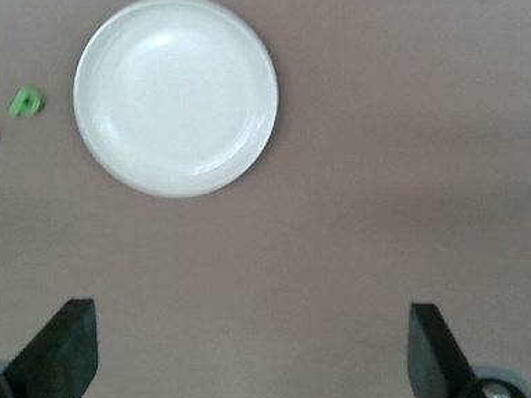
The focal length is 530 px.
Query: Still short of the beige plate at x=178, y=97 after the jaws advance 200 millimetres straight ahead? Format: JSON
Result: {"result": true}
Query: Test item: indicate whether the beige plate at x=178, y=97 is located left or right of the gripper. Format: JSON
Result: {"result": "left"}
